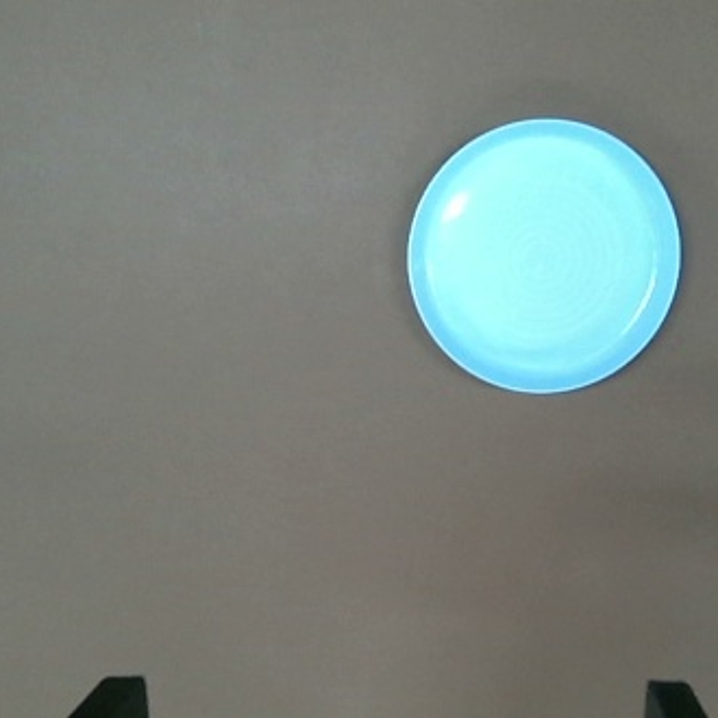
(1) Estimate the camera's range to the light blue plate. Report lengths in mm.
Solution: ~587 millimetres
(2) need width of the light blue plate
Report lengths in mm.
Solution: ~185 millimetres
